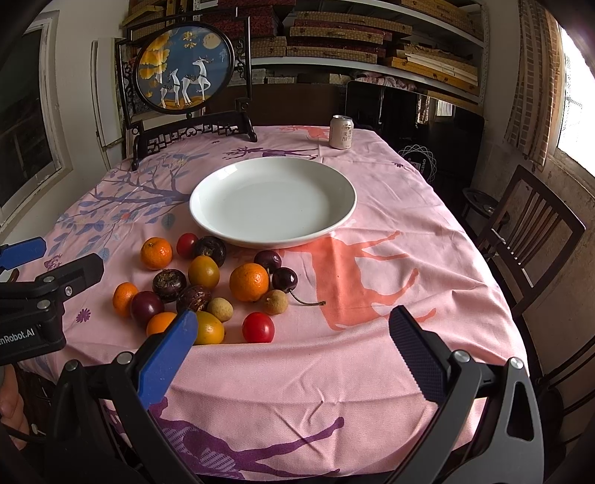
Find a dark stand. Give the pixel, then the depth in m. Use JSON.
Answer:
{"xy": [184, 68], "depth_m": 0.464}

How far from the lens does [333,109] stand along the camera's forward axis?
45.53 inches

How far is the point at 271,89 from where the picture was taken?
1.122m

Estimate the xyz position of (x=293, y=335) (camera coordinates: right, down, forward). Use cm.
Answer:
(-0.4, 8.9, 20.7)

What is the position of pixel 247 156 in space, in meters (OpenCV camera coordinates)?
(-0.122, -0.208, 0.521)

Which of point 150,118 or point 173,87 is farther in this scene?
point 150,118

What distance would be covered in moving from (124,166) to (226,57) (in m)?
0.456

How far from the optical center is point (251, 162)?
1.406 ft

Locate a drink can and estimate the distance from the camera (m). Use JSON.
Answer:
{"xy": [341, 132], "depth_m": 0.567}

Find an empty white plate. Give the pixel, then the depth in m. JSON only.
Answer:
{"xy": [346, 197], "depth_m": 0.347}

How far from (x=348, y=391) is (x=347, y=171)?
1.395ft

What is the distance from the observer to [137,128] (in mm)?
510

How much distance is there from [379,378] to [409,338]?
0.366ft

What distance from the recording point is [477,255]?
0.276 meters

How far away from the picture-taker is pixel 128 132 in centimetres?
114.9

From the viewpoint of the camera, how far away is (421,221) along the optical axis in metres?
0.336

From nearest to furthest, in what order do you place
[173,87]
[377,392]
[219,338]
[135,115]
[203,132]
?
[377,392], [219,338], [173,87], [203,132], [135,115]

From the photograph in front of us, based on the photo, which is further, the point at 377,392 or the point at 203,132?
the point at 203,132

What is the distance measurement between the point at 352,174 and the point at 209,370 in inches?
17.37

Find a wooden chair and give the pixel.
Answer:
[529, 238]

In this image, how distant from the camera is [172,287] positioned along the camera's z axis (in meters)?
0.219
